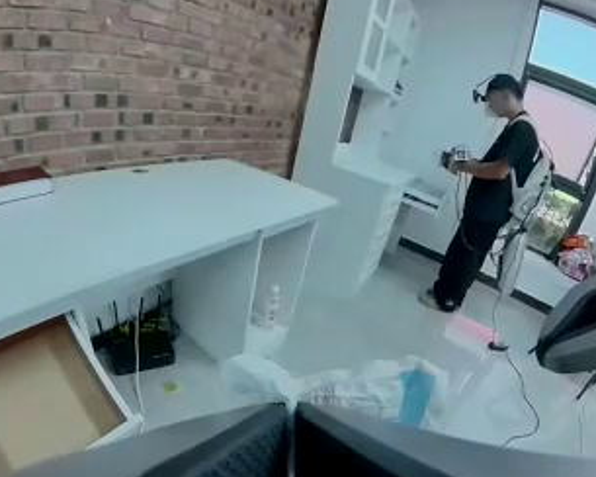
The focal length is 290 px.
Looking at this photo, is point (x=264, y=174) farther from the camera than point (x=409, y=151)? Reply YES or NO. NO
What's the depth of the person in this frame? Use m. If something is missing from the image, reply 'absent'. Depth: 1.64 metres.
